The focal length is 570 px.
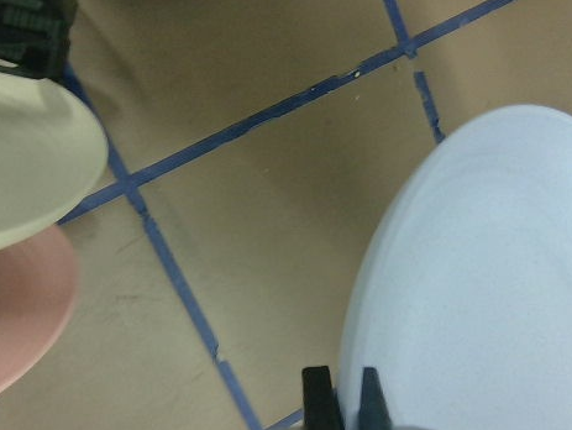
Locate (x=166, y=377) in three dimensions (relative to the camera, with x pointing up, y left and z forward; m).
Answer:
(-0.127, 0.094, 0.455)

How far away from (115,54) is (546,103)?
36.2cm

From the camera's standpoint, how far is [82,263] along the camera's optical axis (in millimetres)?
420

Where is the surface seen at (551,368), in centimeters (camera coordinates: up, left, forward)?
(-5.6, -9.6, 20.7)

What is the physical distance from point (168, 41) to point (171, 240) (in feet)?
0.477

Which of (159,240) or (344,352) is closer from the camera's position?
(344,352)

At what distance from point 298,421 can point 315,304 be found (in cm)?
10.5

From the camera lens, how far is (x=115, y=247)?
42.4 cm

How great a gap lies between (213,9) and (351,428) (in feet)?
1.133

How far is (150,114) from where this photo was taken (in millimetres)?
411

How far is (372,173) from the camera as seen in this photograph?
46.8 cm

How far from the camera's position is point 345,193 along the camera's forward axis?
0.465 meters

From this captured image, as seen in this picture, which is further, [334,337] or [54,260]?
[334,337]

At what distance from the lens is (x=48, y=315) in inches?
12.26

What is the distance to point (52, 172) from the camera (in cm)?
31.8

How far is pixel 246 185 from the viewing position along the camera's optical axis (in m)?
0.441

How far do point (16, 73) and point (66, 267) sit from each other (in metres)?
0.122

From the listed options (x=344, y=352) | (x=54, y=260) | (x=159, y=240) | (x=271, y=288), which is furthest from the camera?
(x=271, y=288)

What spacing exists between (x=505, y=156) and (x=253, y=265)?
291 mm

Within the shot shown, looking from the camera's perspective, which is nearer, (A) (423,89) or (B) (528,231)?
(B) (528,231)

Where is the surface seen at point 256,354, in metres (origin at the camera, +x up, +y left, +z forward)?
(-0.113, 0.024, 0.471)

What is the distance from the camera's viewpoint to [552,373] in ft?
0.681

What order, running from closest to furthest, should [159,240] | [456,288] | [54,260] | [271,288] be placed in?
[456,288]
[54,260]
[159,240]
[271,288]
